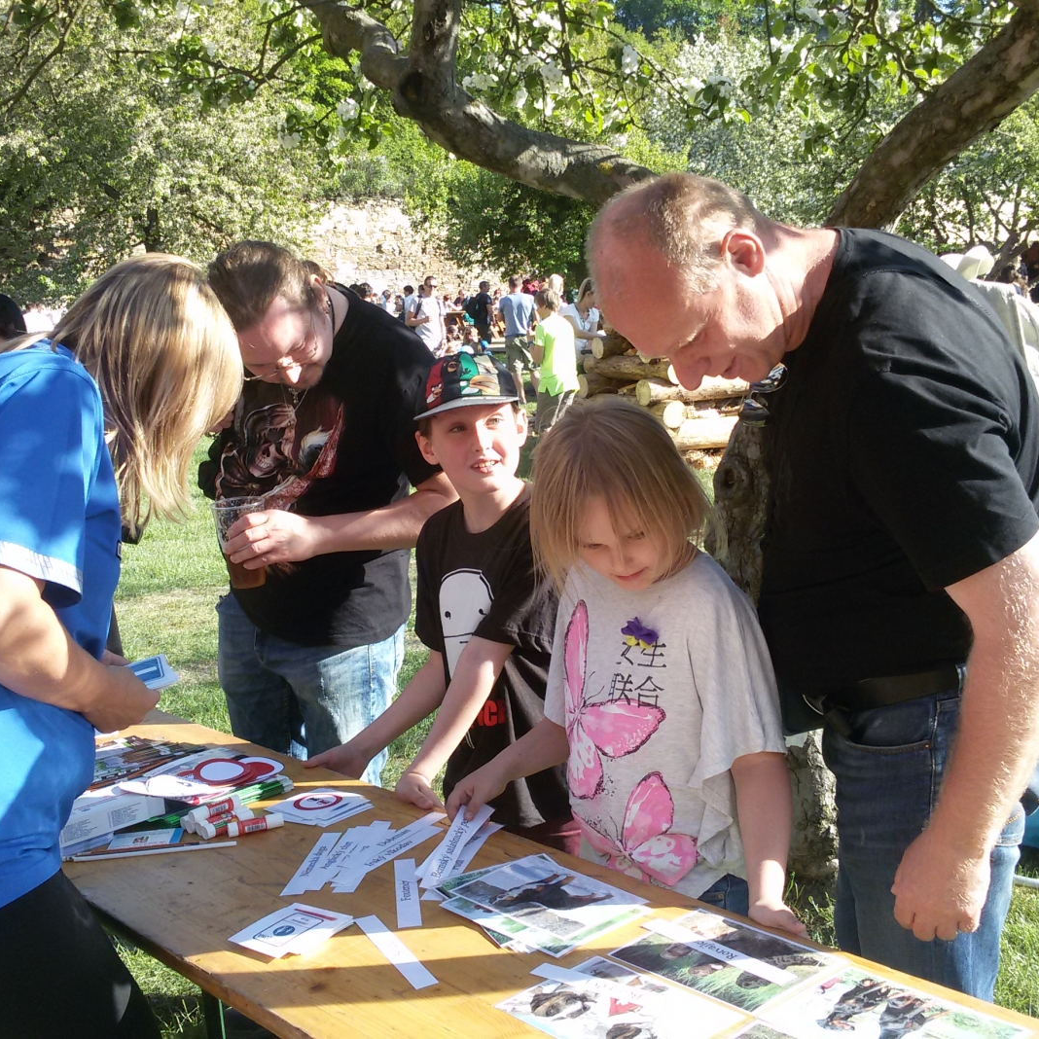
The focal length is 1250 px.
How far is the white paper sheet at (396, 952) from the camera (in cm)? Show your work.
Edges: (363, 916), (428, 986)
Physical size ~ 13.7 cm
Size in the image = sqrt((428 - 363)**2 + (986 - 916)**2) = 96 px
Distance = focal length * physical size / size in the image = 1250 * 13.7 / 96 = 178.4 cm
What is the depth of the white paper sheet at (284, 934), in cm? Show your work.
Edges: (228, 939), (353, 918)
Physical size ~ 19.3 cm
Size in the image = sqrt((353 - 228)**2 + (939 - 918)**2) = 127 px
Distance = focal length * physical size / size in the image = 1250 * 19.3 / 127 = 190.0 cm
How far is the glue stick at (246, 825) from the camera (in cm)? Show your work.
Edges: (198, 834), (283, 819)
Physical size ~ 16.0 cm
Size in the image = sqrt((283 - 198)**2 + (834 - 819)**2) = 86 px
Distance = focal length * physical size / size in the image = 1250 * 16.0 / 86 = 232.6 cm
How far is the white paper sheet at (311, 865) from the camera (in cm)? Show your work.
Edges: (338, 832), (296, 895)
Physical size ~ 12.9 cm
Size in the image = sqrt((338 - 296)**2 + (895 - 832)**2) = 76 px
Distance = focal length * physical size / size in the image = 1250 * 12.9 / 76 = 212.2 cm
